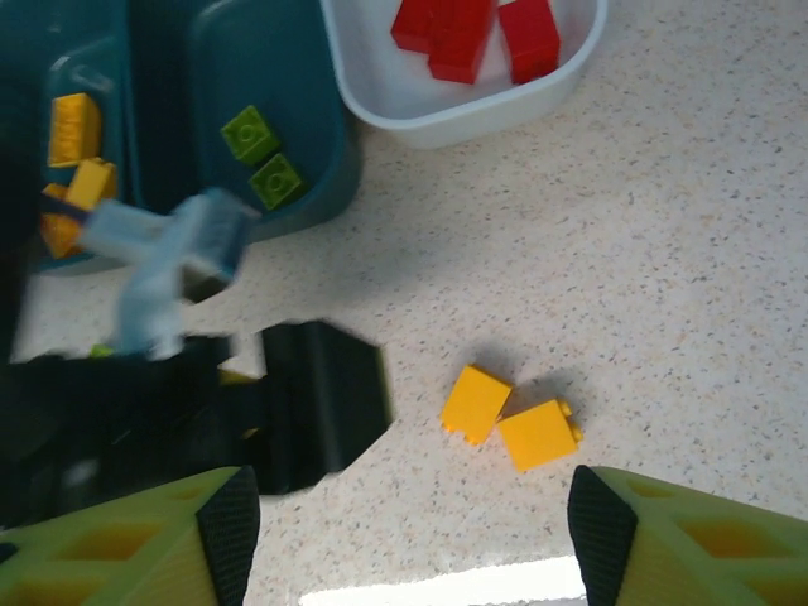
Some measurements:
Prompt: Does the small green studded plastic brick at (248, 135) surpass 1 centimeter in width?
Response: Yep

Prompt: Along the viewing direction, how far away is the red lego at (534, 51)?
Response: 31.1 centimeters

